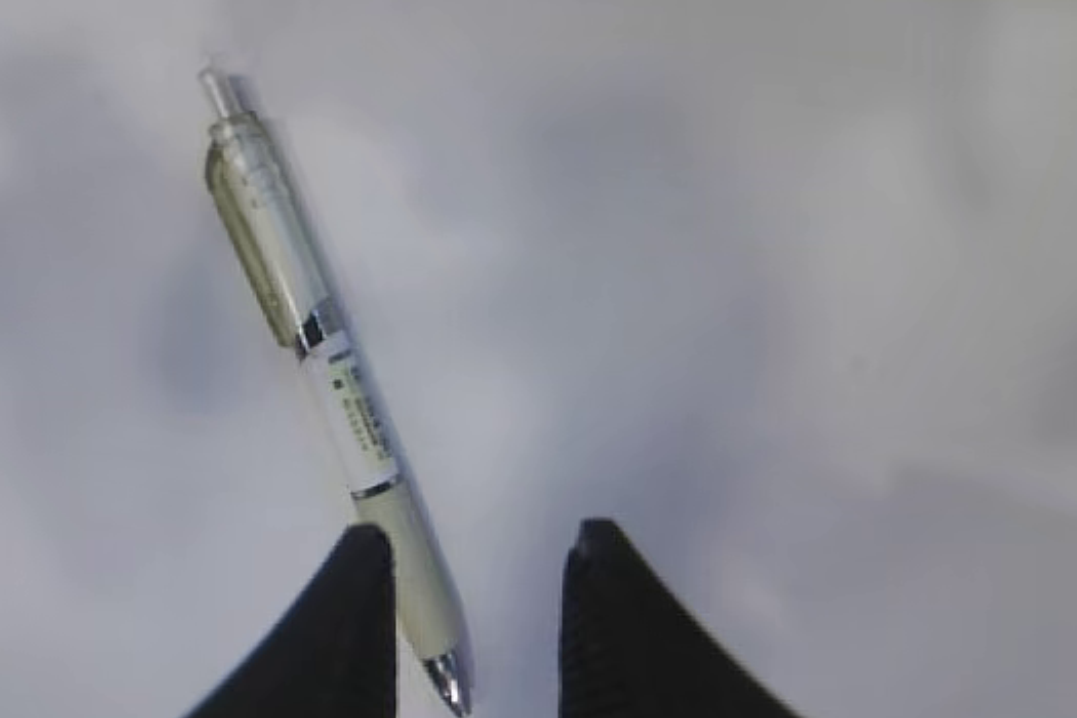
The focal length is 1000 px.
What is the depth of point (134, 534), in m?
0.227
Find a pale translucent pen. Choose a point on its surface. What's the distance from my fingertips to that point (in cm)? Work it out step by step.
Where the fingertips would meet: pixel (473, 551), depth ≈ 12.1 cm
Pale translucent pen: pixel (255, 195), depth ≈ 21.8 cm
Ahead = object depth - fingertip depth = 21.8 - 12.1 = 9.7 cm
Right of the fingertips ≈ -4.8 cm
Down from the fingertips ≈ -5.7 cm
Distance = √(ahead² + right² + down²) = √(9.7² + (-4.8)² + (-5.7)²) = 12.2 cm
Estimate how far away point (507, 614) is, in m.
0.226
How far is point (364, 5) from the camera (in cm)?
21.7
